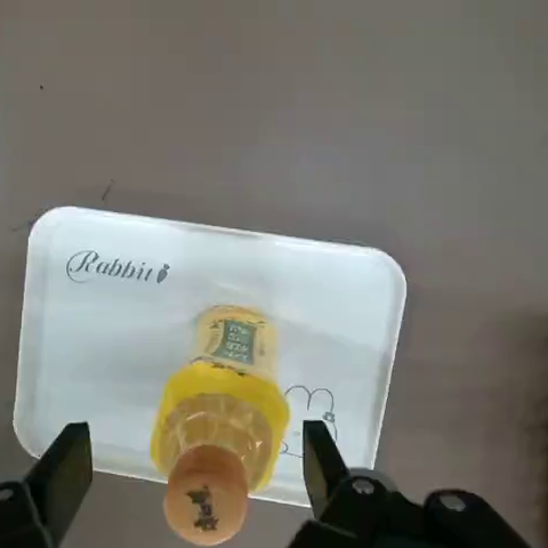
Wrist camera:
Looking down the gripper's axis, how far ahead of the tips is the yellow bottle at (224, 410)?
Roughly 3 cm.

